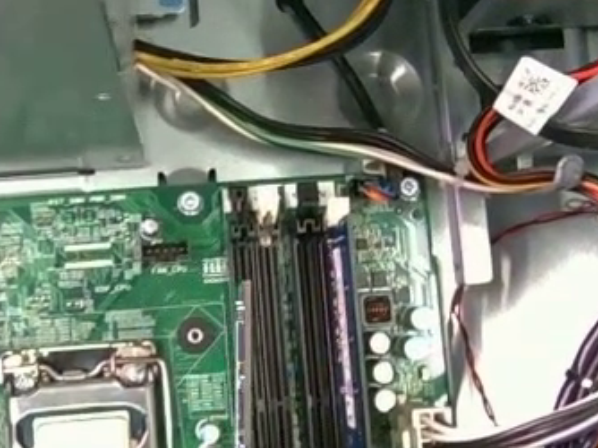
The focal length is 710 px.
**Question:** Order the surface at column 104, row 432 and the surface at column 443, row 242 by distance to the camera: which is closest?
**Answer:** the surface at column 104, row 432

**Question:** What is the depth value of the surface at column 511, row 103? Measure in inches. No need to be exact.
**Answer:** 7 inches

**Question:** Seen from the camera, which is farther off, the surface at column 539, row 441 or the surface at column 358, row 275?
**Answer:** the surface at column 358, row 275

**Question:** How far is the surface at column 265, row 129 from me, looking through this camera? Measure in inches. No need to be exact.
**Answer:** 9 inches

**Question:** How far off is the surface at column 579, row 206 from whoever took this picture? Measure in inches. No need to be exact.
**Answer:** 10 inches

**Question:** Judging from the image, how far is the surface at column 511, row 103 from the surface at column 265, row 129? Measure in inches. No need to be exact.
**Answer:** 3 inches

